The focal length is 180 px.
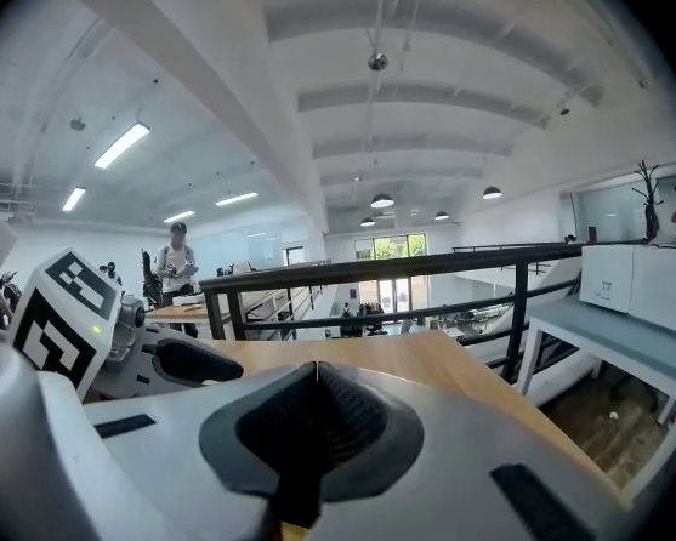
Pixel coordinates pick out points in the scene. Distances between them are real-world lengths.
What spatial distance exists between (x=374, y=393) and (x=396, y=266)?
664mm

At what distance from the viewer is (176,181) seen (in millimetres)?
3594

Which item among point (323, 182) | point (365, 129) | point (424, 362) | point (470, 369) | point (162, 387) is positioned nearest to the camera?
point (162, 387)

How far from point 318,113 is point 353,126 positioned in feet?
2.80

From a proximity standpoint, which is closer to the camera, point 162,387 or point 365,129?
point 162,387

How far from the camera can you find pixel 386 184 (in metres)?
5.89

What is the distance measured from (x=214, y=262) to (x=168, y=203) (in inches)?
106.14

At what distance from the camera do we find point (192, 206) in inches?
196.53

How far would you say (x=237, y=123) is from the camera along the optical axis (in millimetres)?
1070

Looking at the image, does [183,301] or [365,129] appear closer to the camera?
[183,301]

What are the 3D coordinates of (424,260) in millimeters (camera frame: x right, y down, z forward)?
(340, -41, 698)

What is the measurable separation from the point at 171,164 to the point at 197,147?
925 mm

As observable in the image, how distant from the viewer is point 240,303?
0.80 metres

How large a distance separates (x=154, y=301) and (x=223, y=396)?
15.003ft

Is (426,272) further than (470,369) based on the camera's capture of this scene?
Yes

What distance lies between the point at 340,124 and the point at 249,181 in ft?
9.82

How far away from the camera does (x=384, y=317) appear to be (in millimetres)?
753

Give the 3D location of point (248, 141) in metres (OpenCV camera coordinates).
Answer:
(-0.782, -1.181, 1.342)

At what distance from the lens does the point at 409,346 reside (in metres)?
0.53

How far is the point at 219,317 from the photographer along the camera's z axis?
0.82 meters

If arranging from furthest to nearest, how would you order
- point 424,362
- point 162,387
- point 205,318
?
1. point 205,318
2. point 424,362
3. point 162,387

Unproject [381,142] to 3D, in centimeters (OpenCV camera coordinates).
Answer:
(109.9, -305.4, 388.7)

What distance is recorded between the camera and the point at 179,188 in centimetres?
395.3
